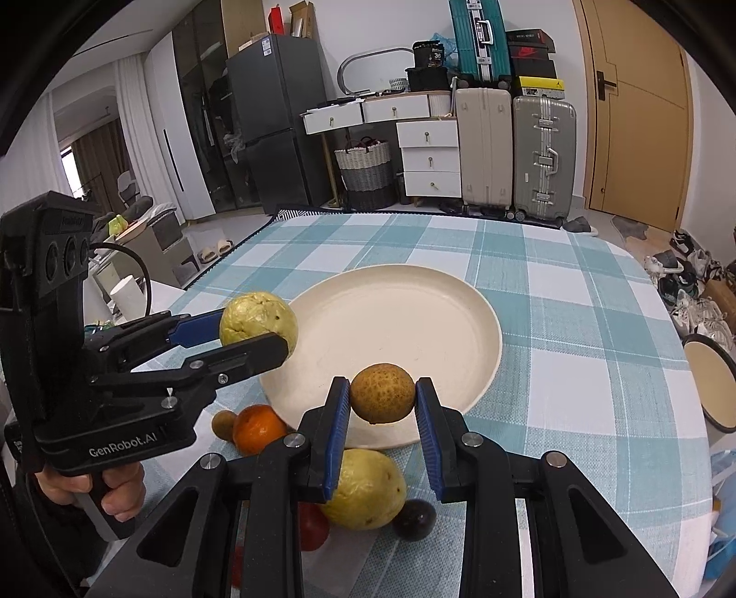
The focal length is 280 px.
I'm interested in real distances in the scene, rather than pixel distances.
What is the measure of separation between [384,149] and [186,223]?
8.973 ft

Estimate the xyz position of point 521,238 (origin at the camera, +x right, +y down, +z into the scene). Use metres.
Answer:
(0.210, -0.120, 0.376)

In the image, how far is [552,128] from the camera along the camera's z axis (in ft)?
3.388

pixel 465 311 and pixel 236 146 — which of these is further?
pixel 236 146

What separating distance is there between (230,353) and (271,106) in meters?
2.164

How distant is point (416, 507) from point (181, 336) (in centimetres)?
18.8

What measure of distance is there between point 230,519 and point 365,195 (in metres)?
2.007

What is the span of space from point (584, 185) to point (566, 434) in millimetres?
2212

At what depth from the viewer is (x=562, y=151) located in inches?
42.96

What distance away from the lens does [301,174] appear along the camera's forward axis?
5.954 feet

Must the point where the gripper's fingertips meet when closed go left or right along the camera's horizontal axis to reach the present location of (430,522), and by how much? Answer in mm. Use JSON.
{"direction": "right", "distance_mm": 26}

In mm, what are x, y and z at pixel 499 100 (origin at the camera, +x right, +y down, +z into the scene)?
(637, -1174, 1085)

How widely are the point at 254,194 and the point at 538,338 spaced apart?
8.788ft

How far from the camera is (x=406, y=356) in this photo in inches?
9.36

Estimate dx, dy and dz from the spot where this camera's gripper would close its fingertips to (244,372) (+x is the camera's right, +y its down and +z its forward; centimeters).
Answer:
(-7.2, -0.9, 0.2)

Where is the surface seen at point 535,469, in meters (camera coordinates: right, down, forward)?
(0.046, 0.045, 0.066)

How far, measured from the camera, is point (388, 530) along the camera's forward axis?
0.136 metres

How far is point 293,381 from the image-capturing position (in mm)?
230

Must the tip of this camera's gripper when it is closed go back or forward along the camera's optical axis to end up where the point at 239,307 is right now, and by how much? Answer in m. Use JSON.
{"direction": "forward", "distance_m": 0.036}

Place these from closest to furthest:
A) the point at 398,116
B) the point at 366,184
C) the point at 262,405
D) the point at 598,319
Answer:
1. the point at 262,405
2. the point at 598,319
3. the point at 398,116
4. the point at 366,184

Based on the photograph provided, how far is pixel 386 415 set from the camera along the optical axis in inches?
4.33

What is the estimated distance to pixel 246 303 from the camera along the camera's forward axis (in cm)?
16.8

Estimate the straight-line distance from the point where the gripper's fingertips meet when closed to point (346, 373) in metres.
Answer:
0.109

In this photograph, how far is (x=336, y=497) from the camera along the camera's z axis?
11.7cm

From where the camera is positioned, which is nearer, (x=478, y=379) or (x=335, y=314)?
(x=478, y=379)

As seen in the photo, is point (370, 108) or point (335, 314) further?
point (370, 108)

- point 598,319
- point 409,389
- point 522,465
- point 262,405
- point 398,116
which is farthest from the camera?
point 398,116
